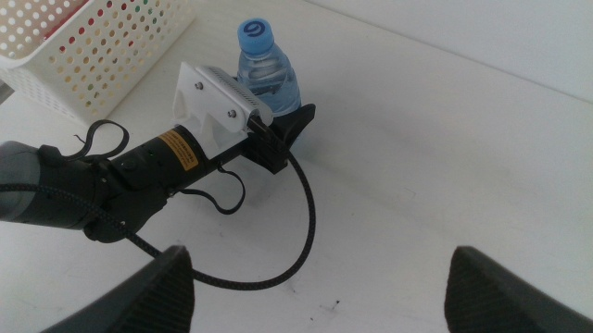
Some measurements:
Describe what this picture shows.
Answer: A black and white robot arm reaches in from the left with its gripper at a clear, blue-capped bottle on a white surface, with a white perforated basket in the top left corner and blurry dark shapes at the bottom edge.
sideways + vertical offset from gripper axis to the bottle at (269, 75)
Roughly is fine.
Answer: left 33mm and up 17mm
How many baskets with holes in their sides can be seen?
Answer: One
Depth estimate for the bottle at (269, 75), please. Roughly is fine.
Answer: approx. 409mm
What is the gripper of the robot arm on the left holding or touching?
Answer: A clear bottle with a blue cap
